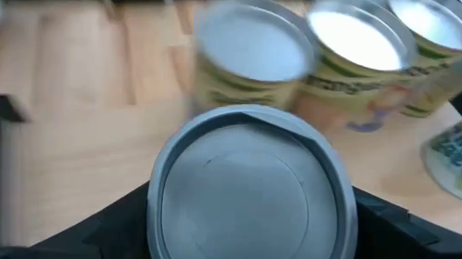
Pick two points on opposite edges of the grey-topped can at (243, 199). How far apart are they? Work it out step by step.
True span ≈ 6.3 cm
Edge pixels: (147, 199), (355, 199)
Span in the image = 355 - 147 = 208 px
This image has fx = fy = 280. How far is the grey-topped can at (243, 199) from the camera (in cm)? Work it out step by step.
Distance from the camera = focal length × true span / span in the image = 280 × 6.3 / 208 = 8.5 cm
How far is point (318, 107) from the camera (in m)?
0.188
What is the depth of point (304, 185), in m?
0.092
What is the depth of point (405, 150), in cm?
26.1
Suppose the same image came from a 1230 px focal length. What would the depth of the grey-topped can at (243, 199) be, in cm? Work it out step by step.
Distance from the camera = focal length × true span / span in the image = 1230 × 6.3 / 208 = 37.3 cm
